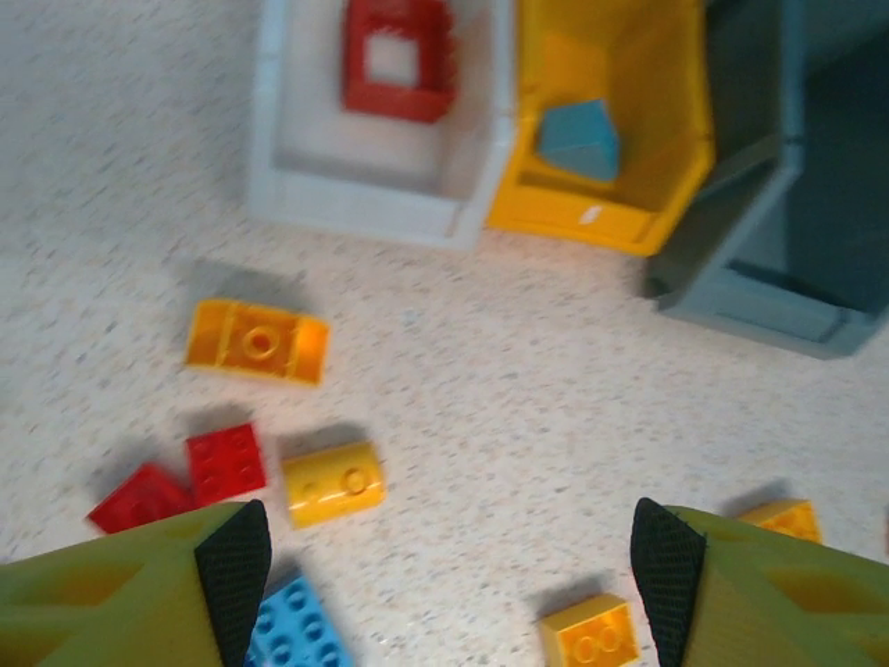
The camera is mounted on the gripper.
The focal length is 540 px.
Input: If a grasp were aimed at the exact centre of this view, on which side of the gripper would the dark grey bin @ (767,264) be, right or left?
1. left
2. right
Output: 2
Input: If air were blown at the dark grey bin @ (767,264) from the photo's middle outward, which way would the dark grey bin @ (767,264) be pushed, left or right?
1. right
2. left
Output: 1
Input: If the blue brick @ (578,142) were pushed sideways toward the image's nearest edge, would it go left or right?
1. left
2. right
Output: 2
